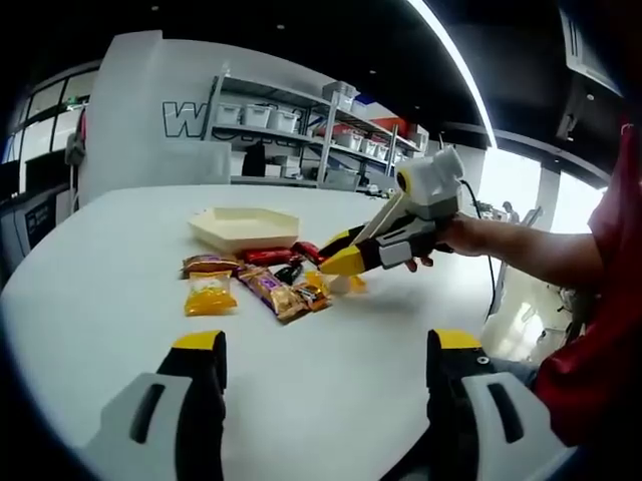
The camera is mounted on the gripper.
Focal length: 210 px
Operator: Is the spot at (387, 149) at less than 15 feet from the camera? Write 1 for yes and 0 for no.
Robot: 1
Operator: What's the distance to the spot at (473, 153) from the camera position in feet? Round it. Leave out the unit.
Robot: 13
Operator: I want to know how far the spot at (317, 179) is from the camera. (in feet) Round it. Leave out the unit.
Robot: 9
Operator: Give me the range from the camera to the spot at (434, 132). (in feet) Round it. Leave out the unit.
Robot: 14
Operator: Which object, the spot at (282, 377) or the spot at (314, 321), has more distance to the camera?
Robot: spot at (314, 321)
